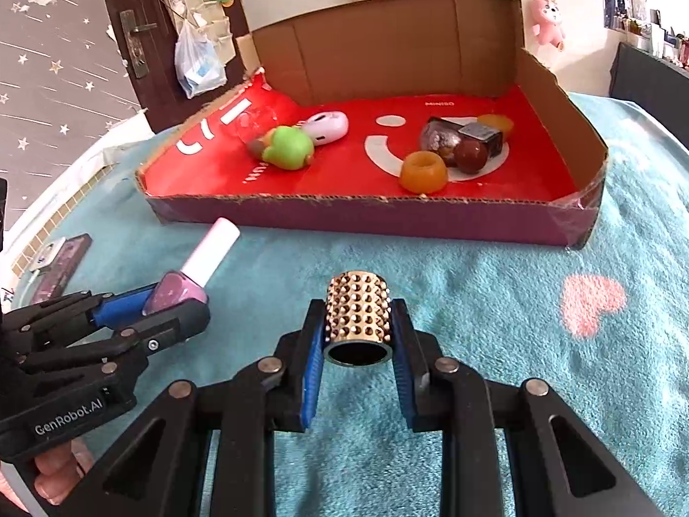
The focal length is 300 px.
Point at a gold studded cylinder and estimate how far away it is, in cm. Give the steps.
Pixel: (356, 307)
Edges: (326, 318), (389, 318)
Apparent size = 389 - 326 = 63 px
Physical size ~ 2.3 cm
Distance from the camera = focal length * physical size / apparent size = 300 * 2.3 / 63 = 11.0 cm
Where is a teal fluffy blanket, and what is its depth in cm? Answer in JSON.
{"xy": [605, 340], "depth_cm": 10.9}
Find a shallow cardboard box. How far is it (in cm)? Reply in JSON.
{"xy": [444, 42], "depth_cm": 30.2}
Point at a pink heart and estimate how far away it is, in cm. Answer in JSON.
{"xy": [589, 295], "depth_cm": 13.0}
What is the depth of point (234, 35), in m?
1.114
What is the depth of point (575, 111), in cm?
13.9
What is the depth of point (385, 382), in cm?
12.7
